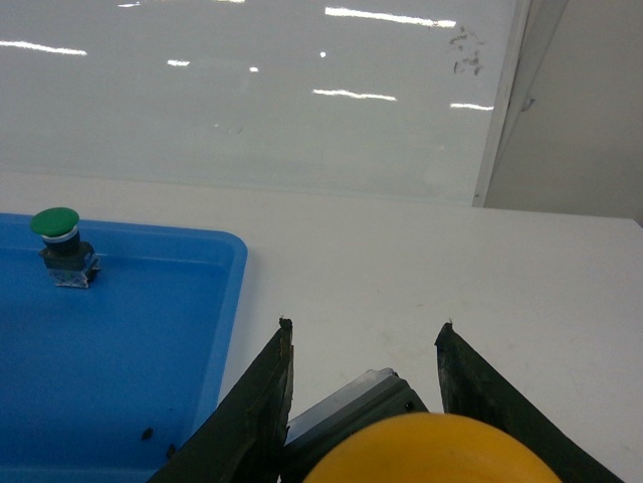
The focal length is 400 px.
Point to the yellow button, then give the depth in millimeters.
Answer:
(432, 451), 59 millimeters

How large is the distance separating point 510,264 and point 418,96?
0.861ft

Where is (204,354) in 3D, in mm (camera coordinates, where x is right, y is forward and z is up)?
(-111, 358, -90)

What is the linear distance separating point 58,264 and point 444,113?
0.510 m

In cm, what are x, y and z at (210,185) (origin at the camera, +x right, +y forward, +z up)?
(-17.4, 58.9, 9.9)

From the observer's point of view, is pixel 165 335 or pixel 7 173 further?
pixel 7 173

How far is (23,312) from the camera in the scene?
1.215 feet

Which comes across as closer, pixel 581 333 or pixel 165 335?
pixel 165 335

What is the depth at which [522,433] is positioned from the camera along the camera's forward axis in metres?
0.067

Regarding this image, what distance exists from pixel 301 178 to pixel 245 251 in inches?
8.25

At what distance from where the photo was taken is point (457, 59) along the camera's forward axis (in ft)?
1.802

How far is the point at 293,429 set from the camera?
88mm

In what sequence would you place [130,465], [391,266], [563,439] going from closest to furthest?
[563,439] < [130,465] < [391,266]

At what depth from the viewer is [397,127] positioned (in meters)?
0.578

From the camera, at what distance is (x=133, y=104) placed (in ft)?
1.764

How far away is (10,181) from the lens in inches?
20.88

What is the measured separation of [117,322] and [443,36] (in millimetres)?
525

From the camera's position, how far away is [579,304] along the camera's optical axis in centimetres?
47.8
